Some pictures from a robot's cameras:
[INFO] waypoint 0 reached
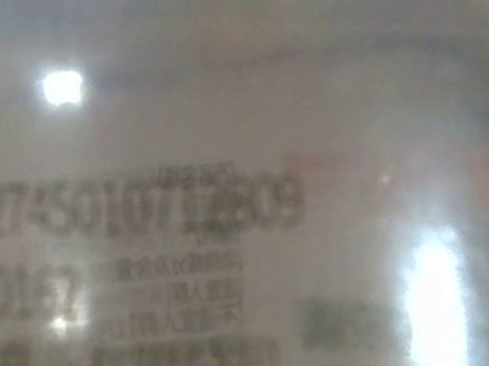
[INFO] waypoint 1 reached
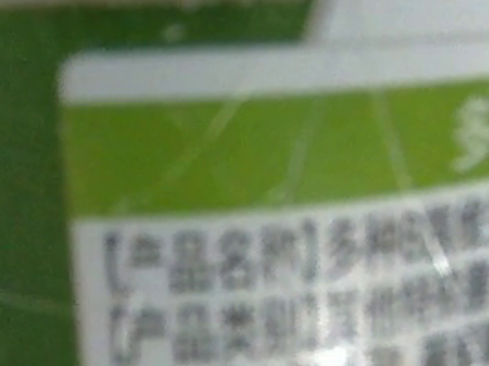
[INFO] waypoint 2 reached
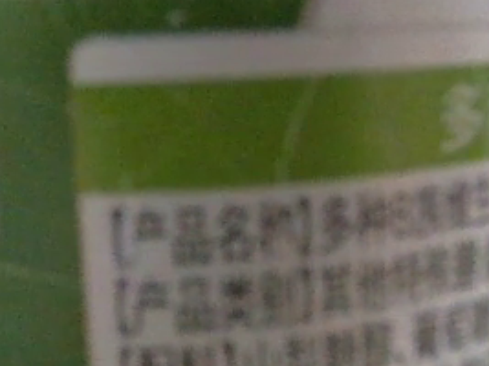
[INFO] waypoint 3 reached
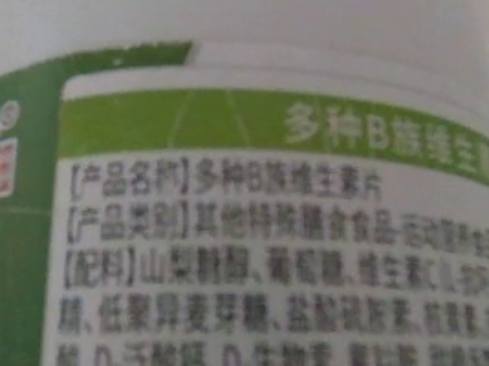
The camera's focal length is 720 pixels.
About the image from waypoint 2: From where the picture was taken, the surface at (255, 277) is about 0.044 m away.
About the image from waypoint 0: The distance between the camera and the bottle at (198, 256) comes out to 0.042 m.
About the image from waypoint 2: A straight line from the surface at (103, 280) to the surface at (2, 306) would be 0.007 m long.
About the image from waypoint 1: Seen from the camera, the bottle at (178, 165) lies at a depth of 0.043 m.
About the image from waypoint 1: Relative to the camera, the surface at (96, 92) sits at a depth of 0.042 m.
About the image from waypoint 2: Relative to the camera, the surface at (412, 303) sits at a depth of 0.046 m.
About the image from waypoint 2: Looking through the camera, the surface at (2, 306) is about 0.044 m away.
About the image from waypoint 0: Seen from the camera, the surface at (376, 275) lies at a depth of 0.044 m.
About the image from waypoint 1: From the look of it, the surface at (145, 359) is 0.044 m from the camera.
